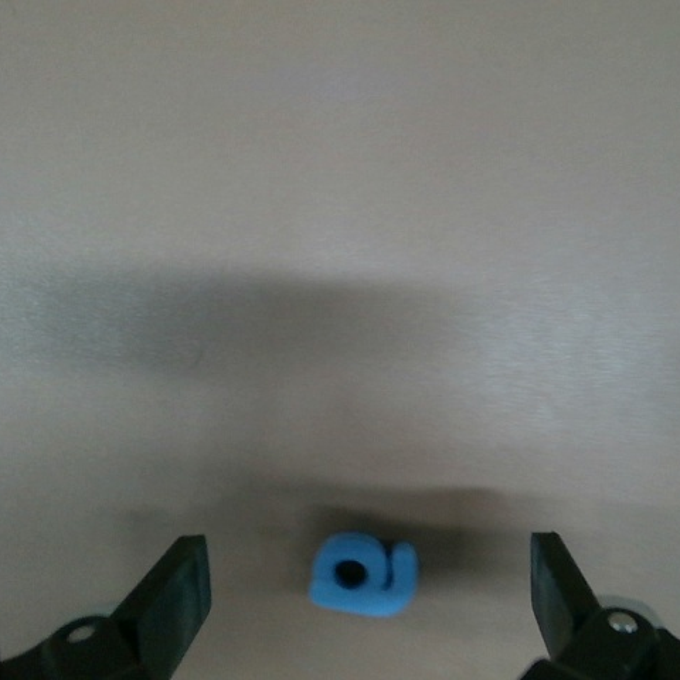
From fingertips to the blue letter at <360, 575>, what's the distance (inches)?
0.7 inches

